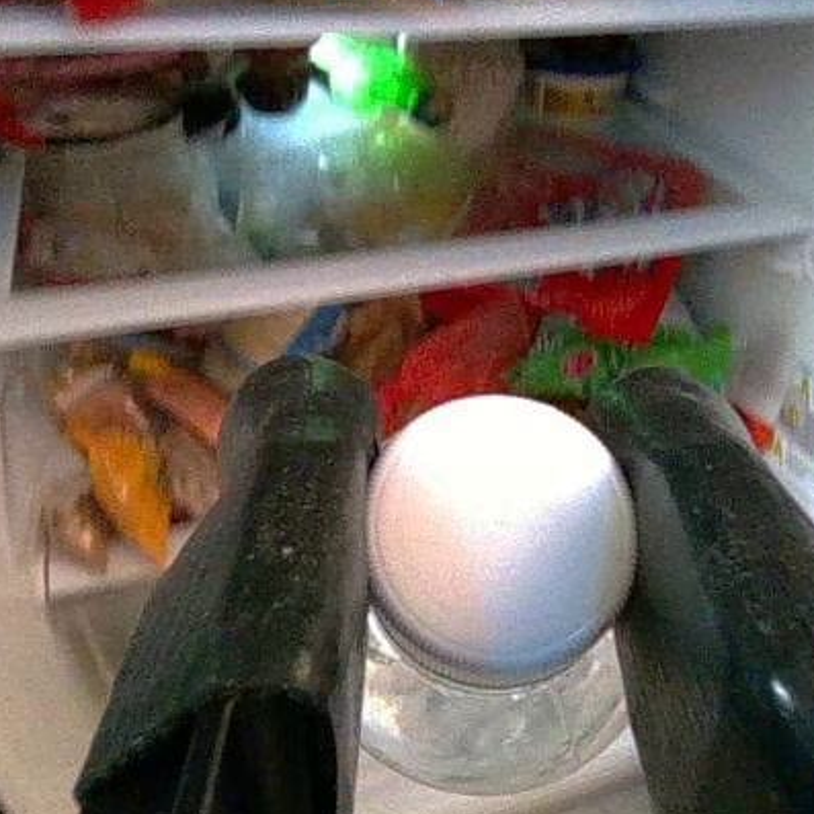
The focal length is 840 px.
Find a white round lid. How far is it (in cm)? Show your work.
Position in the image: (503, 532)
Edges: (501, 396), (501, 685)
Size in the image = 685 - 396 = 289 px
True size ~ 2.8 cm
Distance = focal length * true size / size in the image = 840 * 2.8 / 289 = 8.1 cm
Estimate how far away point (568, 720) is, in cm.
9.9
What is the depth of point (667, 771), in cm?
7.3
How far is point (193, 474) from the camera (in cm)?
58.5
